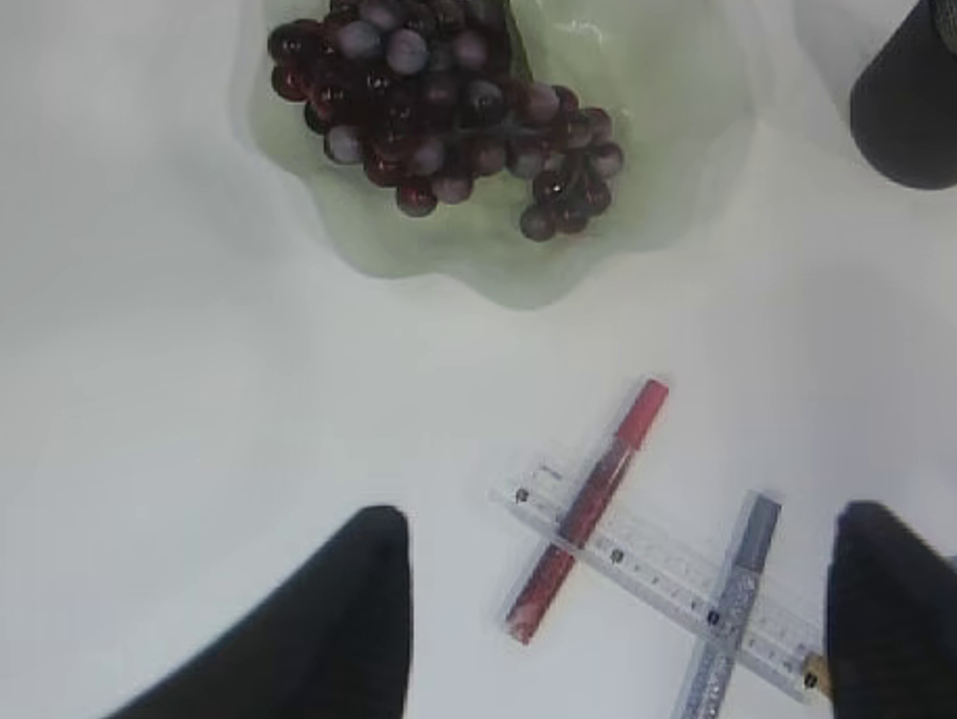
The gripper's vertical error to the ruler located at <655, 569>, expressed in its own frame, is 20.7 centimetres down.
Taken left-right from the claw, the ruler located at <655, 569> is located 1.9 centimetres right.
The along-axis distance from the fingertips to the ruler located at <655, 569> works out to 29.1 centimetres.
